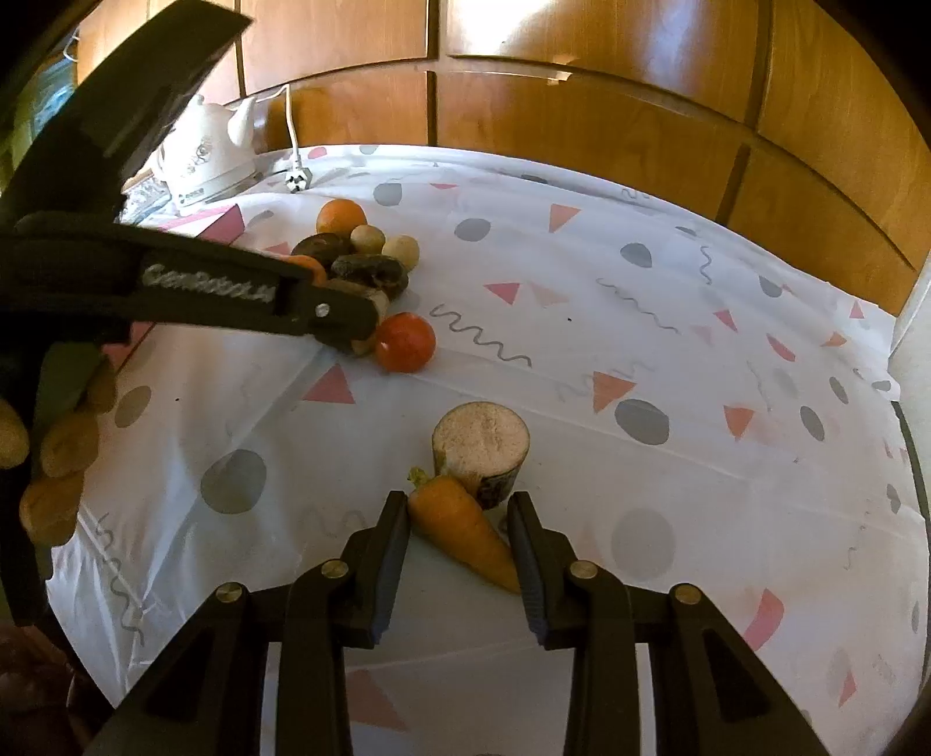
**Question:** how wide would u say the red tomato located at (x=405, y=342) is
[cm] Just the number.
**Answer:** 2.7

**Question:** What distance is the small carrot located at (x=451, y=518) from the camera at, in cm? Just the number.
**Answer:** 10.7

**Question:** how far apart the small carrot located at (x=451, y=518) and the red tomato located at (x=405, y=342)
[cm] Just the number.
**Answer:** 8.2

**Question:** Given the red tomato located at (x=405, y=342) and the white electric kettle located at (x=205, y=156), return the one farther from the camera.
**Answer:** white electric kettle

